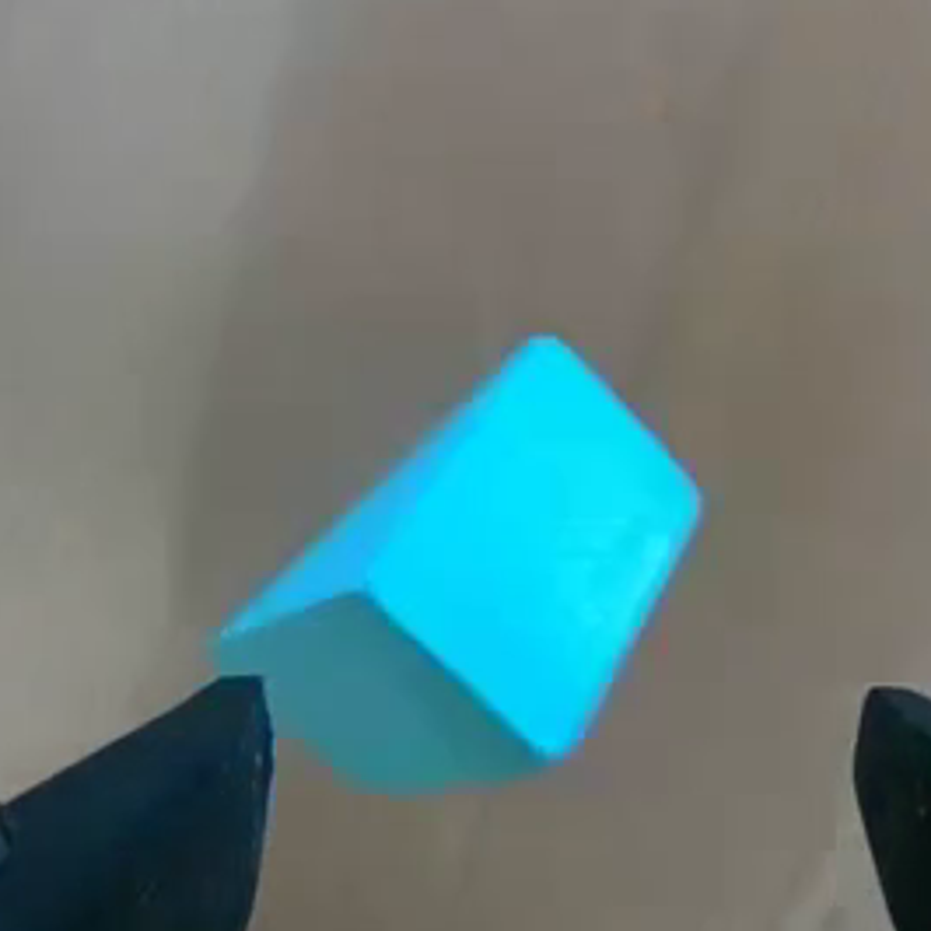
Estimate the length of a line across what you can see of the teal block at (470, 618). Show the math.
Real size ≈ 5.7 cm
Opposite edges: (321, 759), (661, 441)
Size in the image = √((661 - 321)² + (759 - 441)²) = 466 px
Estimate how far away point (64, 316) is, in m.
0.13
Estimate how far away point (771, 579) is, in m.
0.14
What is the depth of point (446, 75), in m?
0.12
